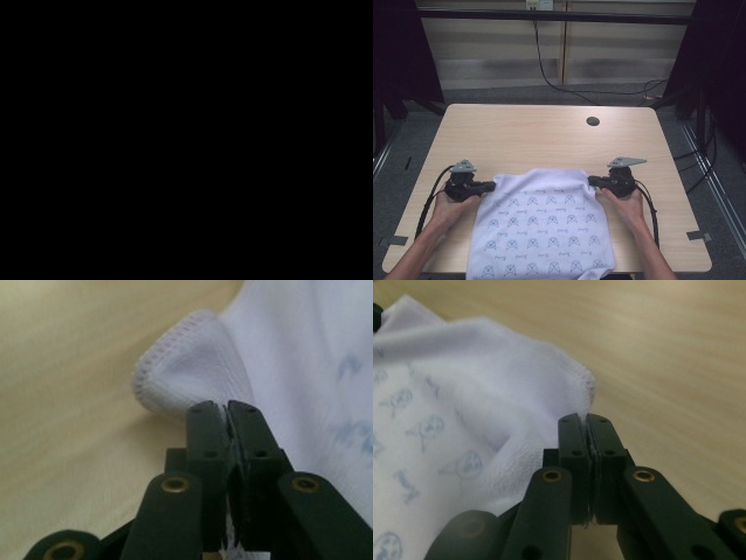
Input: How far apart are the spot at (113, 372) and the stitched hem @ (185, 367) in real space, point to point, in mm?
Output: 38
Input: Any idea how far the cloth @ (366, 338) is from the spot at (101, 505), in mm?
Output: 152
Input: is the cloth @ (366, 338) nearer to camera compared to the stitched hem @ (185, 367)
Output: No
